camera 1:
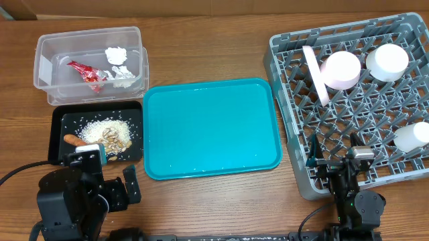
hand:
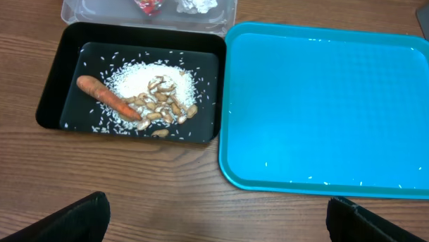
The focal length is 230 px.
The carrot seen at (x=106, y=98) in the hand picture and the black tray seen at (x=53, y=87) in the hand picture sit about 80 millimetres from each other.
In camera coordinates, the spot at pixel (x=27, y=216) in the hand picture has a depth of 326 millimetres.
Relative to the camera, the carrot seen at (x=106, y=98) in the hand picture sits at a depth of 361 millimetres.
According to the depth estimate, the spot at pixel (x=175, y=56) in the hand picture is 413 millimetres from the camera.
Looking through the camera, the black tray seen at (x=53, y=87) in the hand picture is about 355 millimetres away.
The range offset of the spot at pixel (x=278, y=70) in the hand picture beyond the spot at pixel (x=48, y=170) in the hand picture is 70 millimetres.
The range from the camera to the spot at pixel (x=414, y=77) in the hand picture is 423 millimetres.
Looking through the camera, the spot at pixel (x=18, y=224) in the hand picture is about 323 millimetres away.
